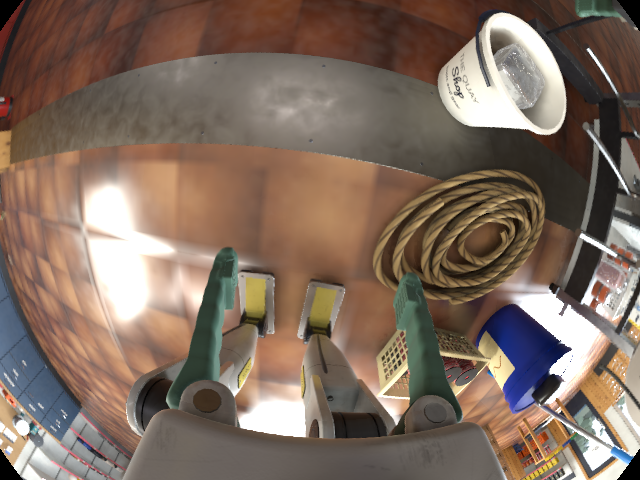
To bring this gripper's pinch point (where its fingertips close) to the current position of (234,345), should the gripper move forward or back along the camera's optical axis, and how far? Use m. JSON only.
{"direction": "forward", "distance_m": 0.203}

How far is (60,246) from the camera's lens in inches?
24.57

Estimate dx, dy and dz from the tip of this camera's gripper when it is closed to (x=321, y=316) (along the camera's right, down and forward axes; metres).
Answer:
(0.005, 0.195, 0.478)

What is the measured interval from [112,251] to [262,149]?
2.345 feet

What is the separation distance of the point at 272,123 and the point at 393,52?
1.272ft

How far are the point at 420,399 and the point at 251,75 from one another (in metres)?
0.67

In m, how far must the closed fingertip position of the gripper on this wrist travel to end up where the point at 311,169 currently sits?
0.44

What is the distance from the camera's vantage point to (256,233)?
2.022 ft

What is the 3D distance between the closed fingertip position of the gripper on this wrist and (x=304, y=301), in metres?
0.54

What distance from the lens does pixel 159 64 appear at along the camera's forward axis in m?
0.43

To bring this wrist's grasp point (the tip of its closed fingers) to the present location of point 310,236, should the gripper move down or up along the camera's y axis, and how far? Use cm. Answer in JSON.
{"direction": "up", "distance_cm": 4.0}

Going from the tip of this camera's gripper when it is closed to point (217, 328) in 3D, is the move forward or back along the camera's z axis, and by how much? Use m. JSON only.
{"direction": "back", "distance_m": 0.080}

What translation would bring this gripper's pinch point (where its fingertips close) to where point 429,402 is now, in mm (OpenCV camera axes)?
(40, 29, -112)

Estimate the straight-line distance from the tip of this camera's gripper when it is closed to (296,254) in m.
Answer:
0.47

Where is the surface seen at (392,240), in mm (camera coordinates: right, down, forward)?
(204, 1, 626)

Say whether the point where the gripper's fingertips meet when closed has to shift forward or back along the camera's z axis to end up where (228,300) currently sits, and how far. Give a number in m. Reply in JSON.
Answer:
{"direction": "back", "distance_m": 0.039}

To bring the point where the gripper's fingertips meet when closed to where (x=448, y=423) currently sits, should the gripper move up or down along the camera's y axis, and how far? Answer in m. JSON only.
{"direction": "down", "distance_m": 0.033}

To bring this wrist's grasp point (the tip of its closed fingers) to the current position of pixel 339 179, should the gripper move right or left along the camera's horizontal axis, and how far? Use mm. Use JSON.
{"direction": "right", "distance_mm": 50}

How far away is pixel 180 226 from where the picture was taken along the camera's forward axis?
1.990ft

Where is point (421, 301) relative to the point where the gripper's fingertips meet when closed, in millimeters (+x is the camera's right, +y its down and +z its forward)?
(68, 11, -36)
